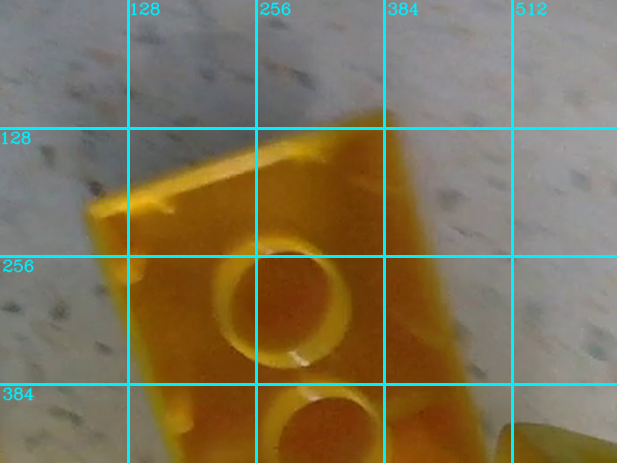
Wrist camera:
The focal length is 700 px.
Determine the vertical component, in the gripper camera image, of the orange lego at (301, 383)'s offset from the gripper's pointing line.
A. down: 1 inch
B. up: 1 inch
B
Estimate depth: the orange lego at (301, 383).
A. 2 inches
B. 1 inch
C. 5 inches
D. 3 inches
D
